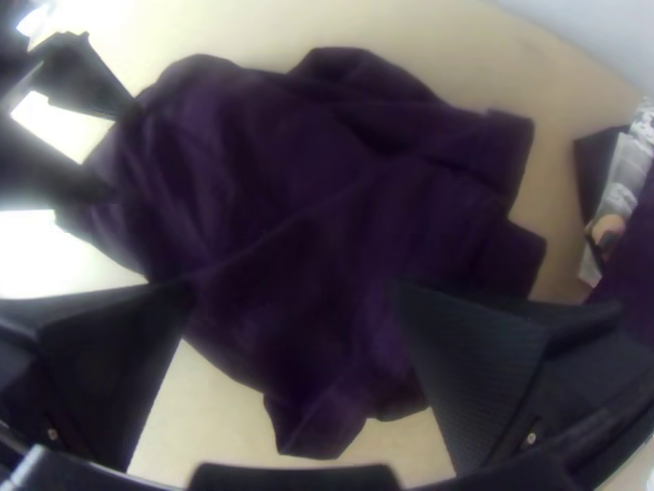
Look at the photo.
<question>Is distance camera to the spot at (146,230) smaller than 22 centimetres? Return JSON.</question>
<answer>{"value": true}</answer>
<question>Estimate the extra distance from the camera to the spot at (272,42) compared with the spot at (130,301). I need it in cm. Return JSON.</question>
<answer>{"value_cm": 17.6}</answer>
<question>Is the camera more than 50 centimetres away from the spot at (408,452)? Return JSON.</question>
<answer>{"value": false}</answer>
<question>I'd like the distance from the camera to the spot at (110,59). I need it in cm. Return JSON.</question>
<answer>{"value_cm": 27.1}</answer>
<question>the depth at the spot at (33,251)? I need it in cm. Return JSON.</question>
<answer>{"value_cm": 26.2}</answer>
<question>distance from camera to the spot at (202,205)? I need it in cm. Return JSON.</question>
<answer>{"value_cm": 14.0}</answer>
